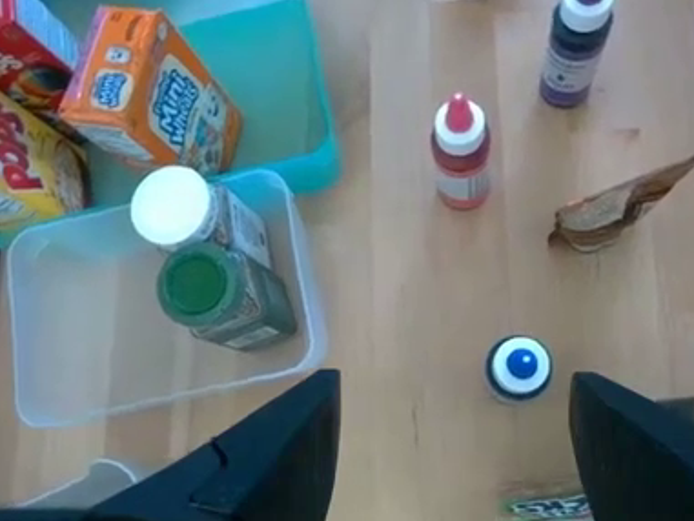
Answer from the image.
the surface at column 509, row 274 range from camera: 0.39 m.
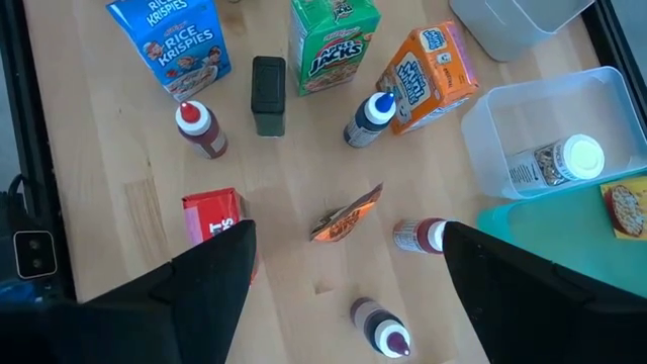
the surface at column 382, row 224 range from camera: 0.39 m.
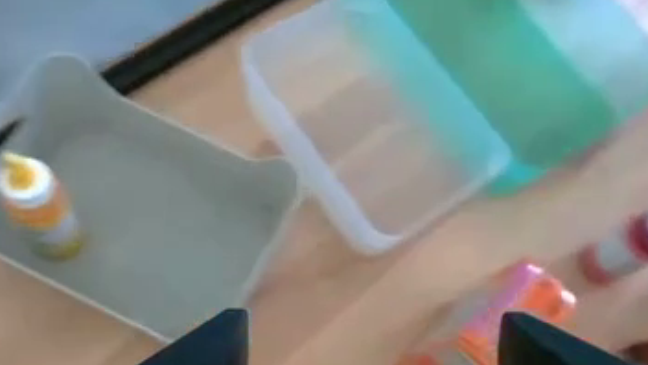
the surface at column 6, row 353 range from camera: 0.38 m.
